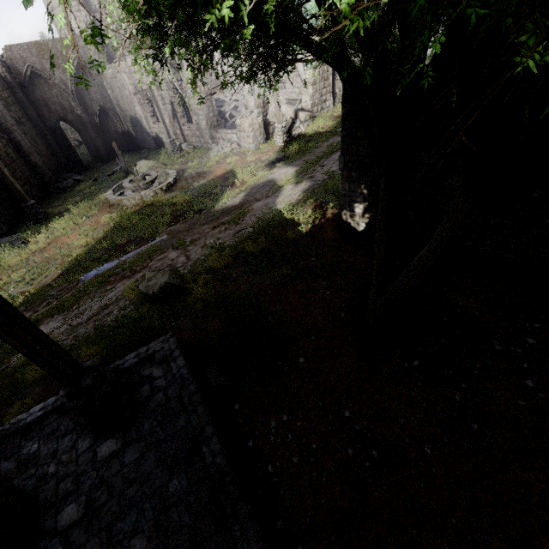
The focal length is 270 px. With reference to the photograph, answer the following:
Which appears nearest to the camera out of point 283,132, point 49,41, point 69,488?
point 69,488

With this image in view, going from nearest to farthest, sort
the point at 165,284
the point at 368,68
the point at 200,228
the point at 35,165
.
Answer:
the point at 368,68
the point at 165,284
the point at 200,228
the point at 35,165

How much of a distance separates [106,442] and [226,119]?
28523 millimetres

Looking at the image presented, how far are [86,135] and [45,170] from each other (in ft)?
23.7

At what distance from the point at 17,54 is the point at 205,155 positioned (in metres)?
18.2

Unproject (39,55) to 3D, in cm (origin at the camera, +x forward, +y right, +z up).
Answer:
(2311, -1975, 1845)

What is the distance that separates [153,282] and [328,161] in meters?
10.7

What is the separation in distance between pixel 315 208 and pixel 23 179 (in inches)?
877

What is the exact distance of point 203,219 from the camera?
486 inches

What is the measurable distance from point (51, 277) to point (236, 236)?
784 centimetres

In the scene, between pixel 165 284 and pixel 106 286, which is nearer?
pixel 165 284

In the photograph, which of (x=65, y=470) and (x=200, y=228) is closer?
(x=65, y=470)

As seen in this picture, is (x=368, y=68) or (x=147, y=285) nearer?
(x=368, y=68)

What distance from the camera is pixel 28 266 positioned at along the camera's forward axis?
12.4 m

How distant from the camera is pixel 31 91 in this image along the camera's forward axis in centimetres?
2347

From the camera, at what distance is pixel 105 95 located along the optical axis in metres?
27.7

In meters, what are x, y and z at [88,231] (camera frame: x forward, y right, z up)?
(13.94, -9.43, 2.20)

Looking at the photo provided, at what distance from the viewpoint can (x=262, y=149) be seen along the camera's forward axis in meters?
18.1

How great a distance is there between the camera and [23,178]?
66.1ft

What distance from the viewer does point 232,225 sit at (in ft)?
37.8

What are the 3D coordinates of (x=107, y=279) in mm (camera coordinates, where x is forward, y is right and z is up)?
(10289, -6254, -177)

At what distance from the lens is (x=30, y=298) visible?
10.3 meters

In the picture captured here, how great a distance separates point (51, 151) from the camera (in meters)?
25.2
